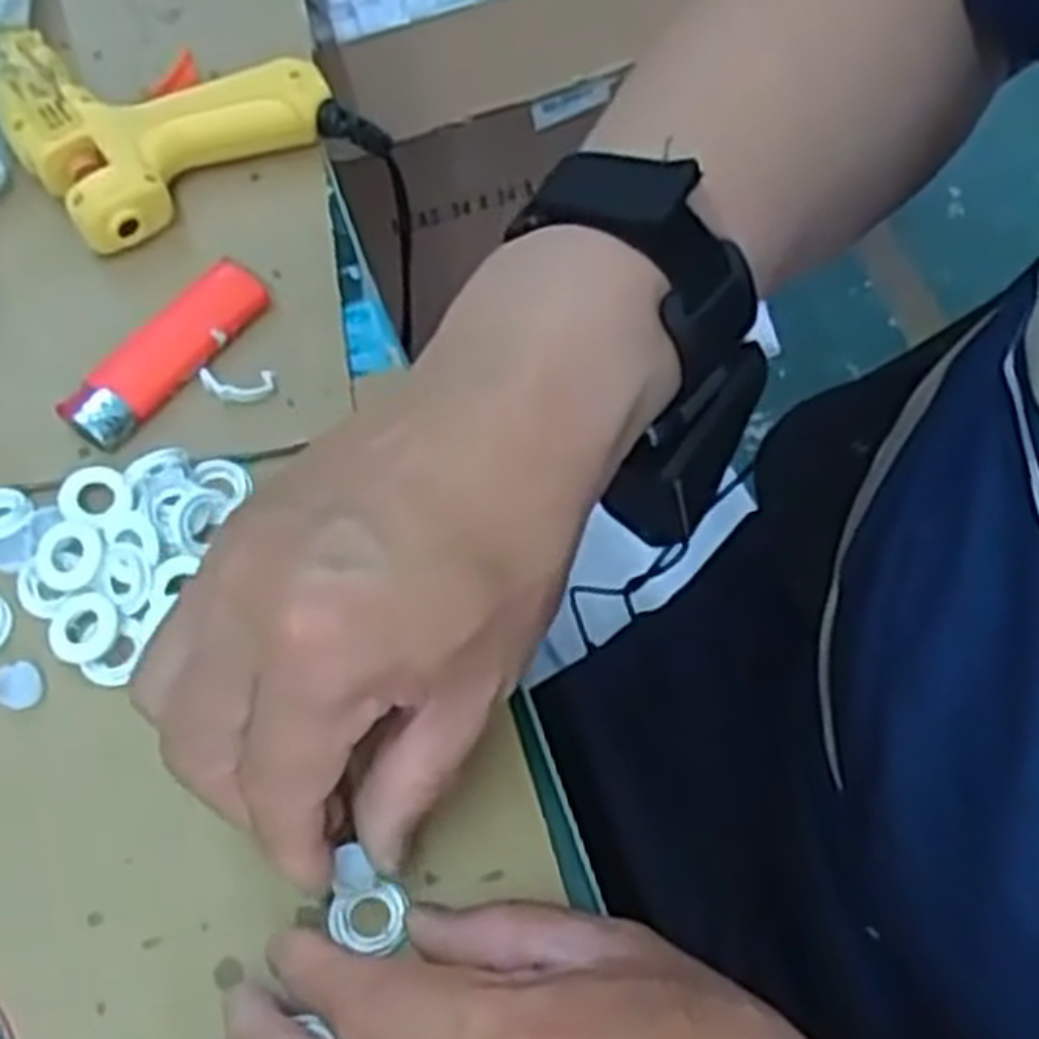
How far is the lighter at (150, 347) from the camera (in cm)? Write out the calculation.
Endpoints: (77, 434), (253, 273)
Actual span ≈ 8.2 cm
Span in the image = √((253 − 77)² + (434 − 273)²) = 239 px
Focal length ≈ 1200 px
Depth = focal length × actual span ÷ span in the image = 1200 × 8.2 ÷ 239 = 41.2 cm
